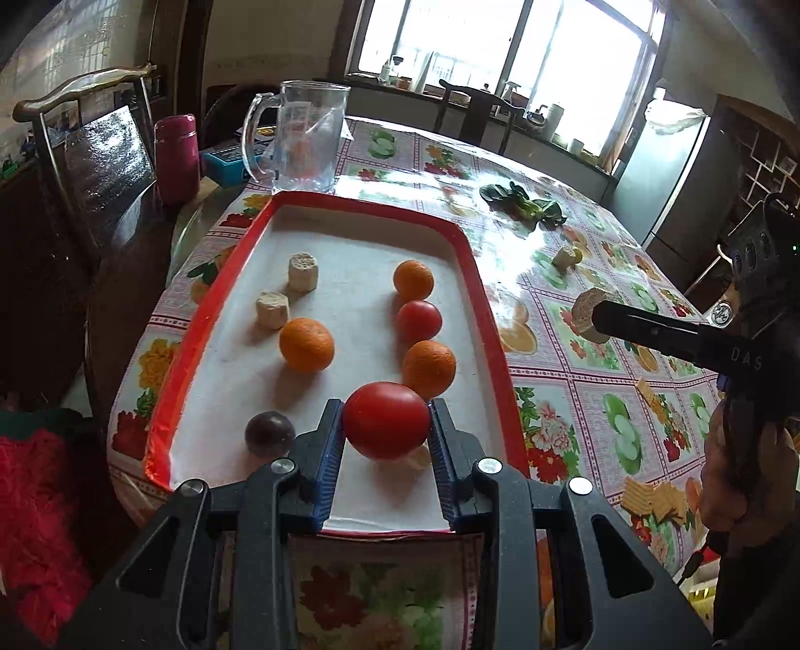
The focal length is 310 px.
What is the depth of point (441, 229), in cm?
33.1
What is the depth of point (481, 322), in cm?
24.6
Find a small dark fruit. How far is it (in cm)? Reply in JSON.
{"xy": [268, 432], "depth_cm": 14.1}
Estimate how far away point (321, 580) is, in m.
0.117
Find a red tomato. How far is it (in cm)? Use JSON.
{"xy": [384, 418], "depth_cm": 10.3}
